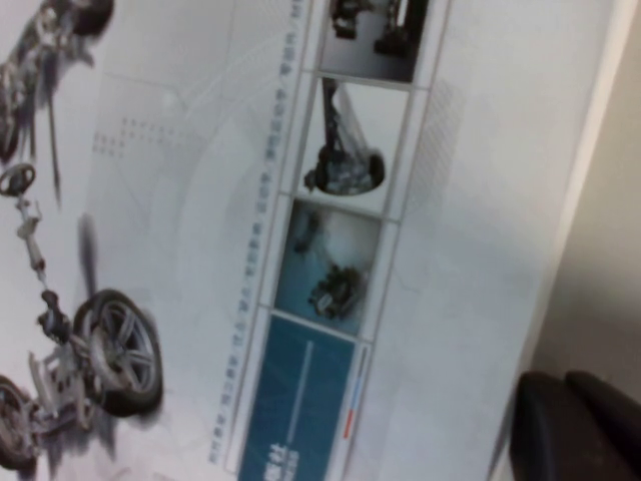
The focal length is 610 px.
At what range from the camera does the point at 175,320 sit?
165 millimetres

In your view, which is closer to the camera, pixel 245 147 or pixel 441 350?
pixel 441 350

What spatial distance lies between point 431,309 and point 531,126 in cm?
4.2

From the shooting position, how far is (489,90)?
123 mm

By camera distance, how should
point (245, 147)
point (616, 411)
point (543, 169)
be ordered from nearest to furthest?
1. point (616, 411)
2. point (543, 169)
3. point (245, 147)

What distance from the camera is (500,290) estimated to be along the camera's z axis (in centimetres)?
12.5

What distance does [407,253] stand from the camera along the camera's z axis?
0.133m

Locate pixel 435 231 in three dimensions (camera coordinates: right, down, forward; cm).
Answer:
(2.5, -0.5, 13.0)

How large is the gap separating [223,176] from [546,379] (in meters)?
0.090

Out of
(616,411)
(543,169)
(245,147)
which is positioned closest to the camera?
(616,411)

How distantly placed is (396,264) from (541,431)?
0.049 meters

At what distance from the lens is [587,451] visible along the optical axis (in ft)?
0.282

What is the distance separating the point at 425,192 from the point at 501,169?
0.016m

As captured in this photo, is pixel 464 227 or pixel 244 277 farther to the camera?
pixel 244 277

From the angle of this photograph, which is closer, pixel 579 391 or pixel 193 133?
pixel 579 391

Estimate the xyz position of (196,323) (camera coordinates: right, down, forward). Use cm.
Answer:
(-3.3, 1.8, 16.2)

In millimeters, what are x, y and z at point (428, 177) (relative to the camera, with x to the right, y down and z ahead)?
(23, -16, 130)

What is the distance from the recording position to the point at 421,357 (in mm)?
133

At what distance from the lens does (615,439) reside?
91 millimetres

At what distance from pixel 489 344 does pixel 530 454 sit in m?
0.026

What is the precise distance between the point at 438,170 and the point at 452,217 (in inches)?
0.41

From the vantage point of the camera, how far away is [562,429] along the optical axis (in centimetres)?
9.2

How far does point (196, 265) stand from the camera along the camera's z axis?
0.161m
